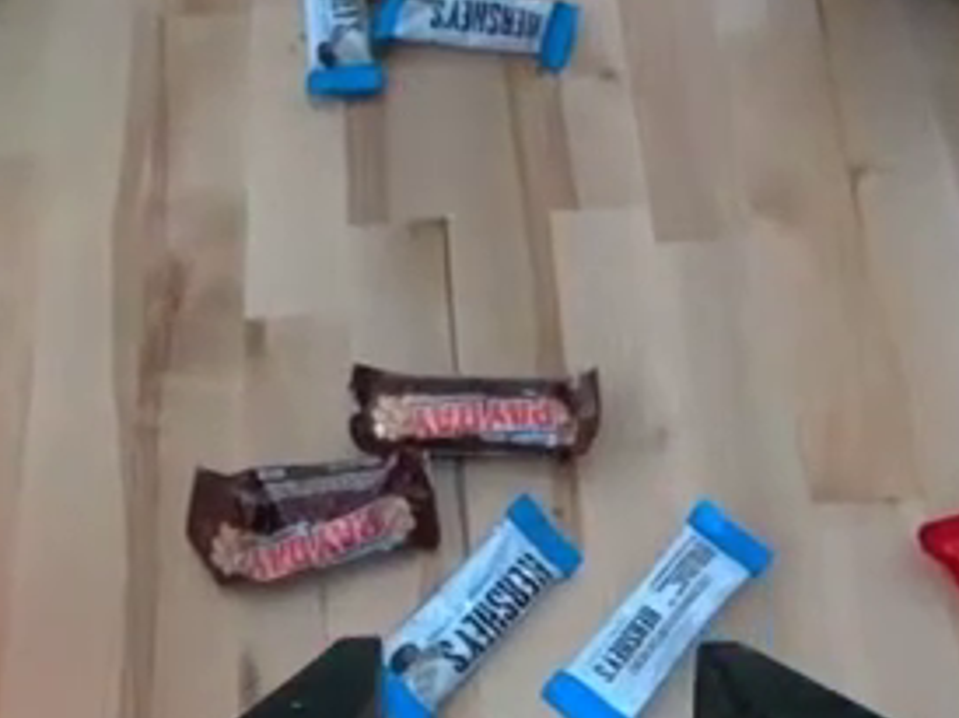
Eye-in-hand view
- What's the real length of the dark brown candy at x=285, y=520, longest dimension? Give it in inches. Answer in a sentence.
- At its longest, the dark brown candy at x=285, y=520 measures roughly 3.6 inches.
- With the gripper opened to 2 inches, will the dark brown candy at x=285, y=520 fit between the fingers? Answer yes or no.
- yes
